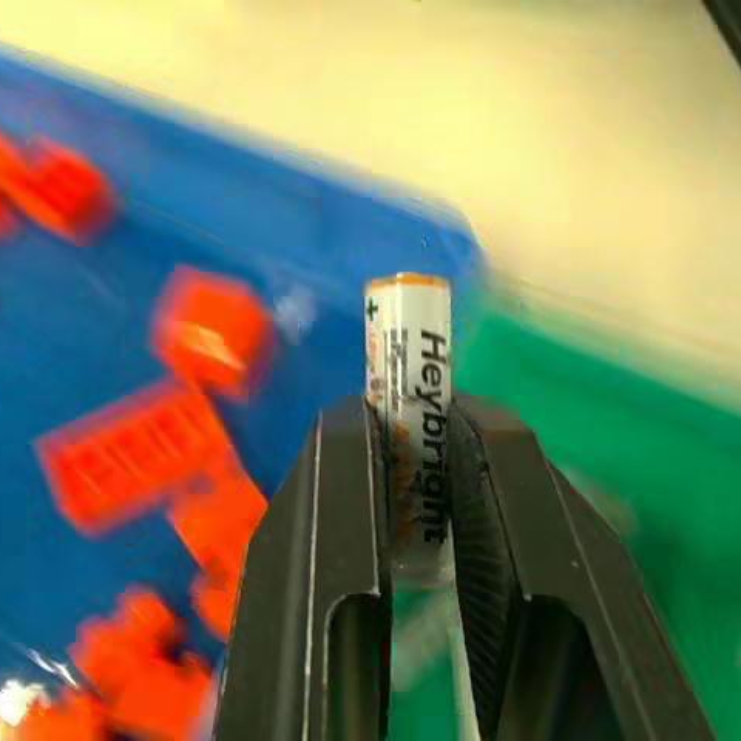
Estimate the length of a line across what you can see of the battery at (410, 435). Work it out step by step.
Actual size: about 4.5 cm
Edge pixels: (407, 273), (413, 585)
Size in the image = sqrt((413 - 407)^2 + (585 - 273)^2) = 312 px
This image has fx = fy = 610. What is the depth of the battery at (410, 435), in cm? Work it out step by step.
Distance from the camera = focal length * actual size / size in the image = 610 * 4.5 / 312 = 8.8 cm
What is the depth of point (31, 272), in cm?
25.4
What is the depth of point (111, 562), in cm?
19.2
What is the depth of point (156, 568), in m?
0.191
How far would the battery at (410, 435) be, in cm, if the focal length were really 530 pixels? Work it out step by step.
Distance from the camera = focal length * actual size / size in the image = 530 * 4.5 / 312 = 7.6 cm
